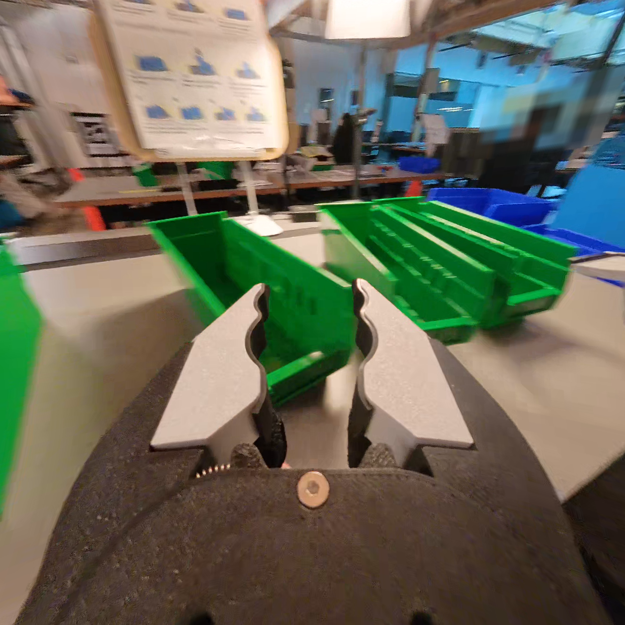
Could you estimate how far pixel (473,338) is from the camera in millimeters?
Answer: 327
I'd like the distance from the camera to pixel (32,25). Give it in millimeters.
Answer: 4280
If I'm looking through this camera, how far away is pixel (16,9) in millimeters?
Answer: 4213
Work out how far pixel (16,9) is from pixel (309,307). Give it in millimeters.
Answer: 7859
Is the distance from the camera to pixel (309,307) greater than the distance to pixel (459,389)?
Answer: Yes.
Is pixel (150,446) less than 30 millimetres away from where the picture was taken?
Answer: No.
